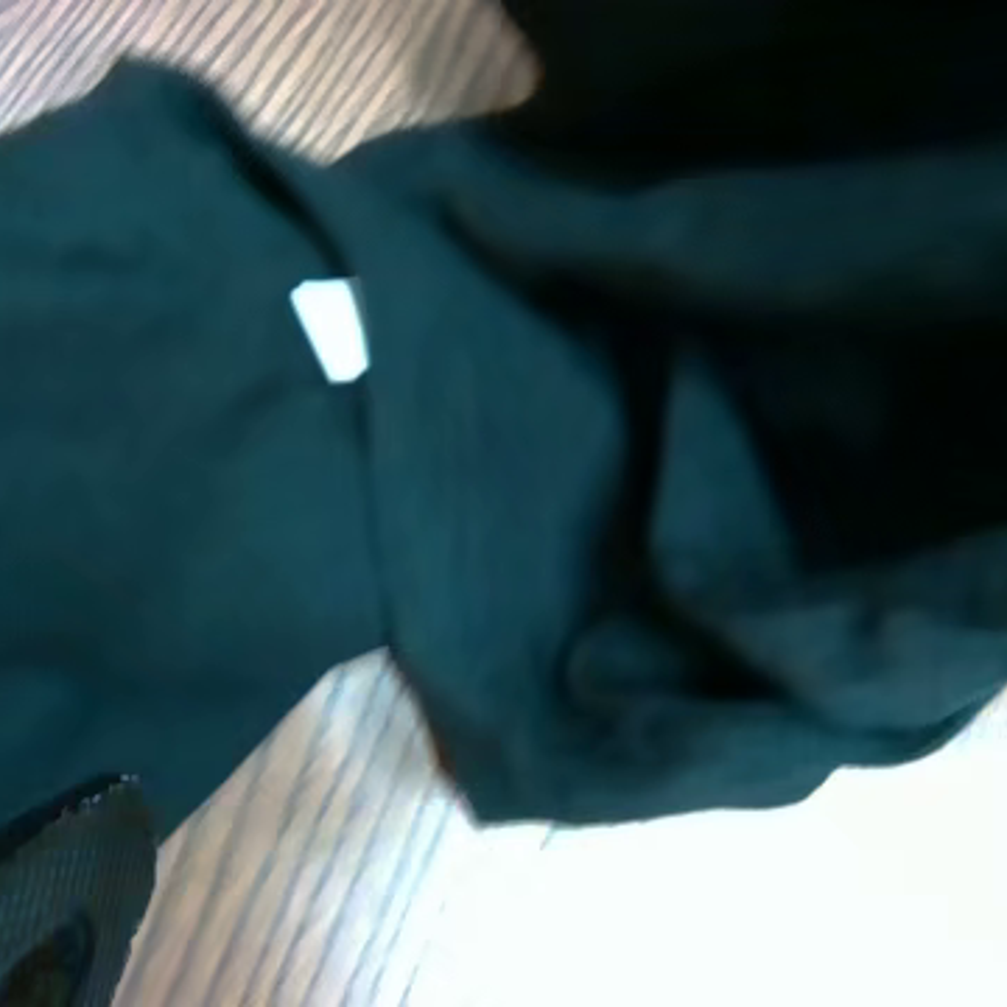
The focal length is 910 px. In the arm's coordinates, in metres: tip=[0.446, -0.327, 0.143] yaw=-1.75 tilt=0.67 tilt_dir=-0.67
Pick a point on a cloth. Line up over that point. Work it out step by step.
Cloth: pixel (753, 239)
Spot straight below the gripper: (387, 700)
Offset right in the image ≈ 0.042 m
Offset up in the image ≈ 0.086 m
Image right, in the arm's axes = (cos(yaw), sin(yaw)) = (cos(-1.75), sin(-1.75)) = (-0.178, -0.984)
Image up, in the arm's axes = (-sin(yaw), cos(yaw)) = (0.984, -0.178)
Move = offset right × image right + offset up × image up = 0.042 × (-0.178, -0.984) + 0.086 × (0.984, -0.178) = (0.077, -0.057) m
Goal = tip + move = (0.446, -0.327) + (0.077, -0.057) = (0.523, -0.384) m
Distance to move = √(0.077² + (-0.057)²) = 0.096 m
Lined up before moving (within 0.02 m)? 0.096 ≥ 0.02, so no
